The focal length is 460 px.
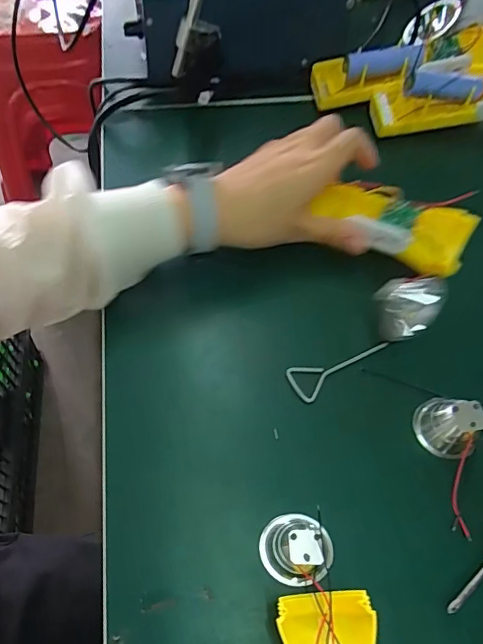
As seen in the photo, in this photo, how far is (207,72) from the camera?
0.479m

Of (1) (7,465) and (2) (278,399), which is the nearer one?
(2) (278,399)

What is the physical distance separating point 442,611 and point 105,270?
29.9cm

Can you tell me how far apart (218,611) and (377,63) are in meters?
0.476

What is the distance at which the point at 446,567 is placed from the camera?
0.265 meters

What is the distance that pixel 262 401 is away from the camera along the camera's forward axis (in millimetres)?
326

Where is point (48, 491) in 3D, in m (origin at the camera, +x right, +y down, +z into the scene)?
(-0.441, 0.391, 0.933)

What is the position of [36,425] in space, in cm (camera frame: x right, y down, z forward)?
(-51.2, 26.3, 105.7)

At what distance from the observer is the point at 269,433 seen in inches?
12.24

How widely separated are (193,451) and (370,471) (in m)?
0.117

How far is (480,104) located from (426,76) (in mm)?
52

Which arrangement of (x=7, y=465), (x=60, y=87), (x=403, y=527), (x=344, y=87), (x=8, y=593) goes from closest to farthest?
(x=403, y=527)
(x=8, y=593)
(x=344, y=87)
(x=7, y=465)
(x=60, y=87)

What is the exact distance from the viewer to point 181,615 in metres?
0.231

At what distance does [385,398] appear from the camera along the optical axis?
1.111 feet

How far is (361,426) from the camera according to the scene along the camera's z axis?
1.054 ft

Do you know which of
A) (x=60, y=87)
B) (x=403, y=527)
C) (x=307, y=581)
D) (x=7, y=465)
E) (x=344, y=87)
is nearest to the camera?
(x=307, y=581)

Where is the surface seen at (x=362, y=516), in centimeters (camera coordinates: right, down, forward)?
(7.7, 12.7, 28.2)

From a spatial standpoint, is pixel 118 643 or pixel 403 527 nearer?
pixel 118 643

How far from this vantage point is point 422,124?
0.493 m

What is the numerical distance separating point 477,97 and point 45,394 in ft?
3.175

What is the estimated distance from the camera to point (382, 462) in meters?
0.306

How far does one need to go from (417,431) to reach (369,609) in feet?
0.438

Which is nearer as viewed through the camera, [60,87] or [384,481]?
[384,481]
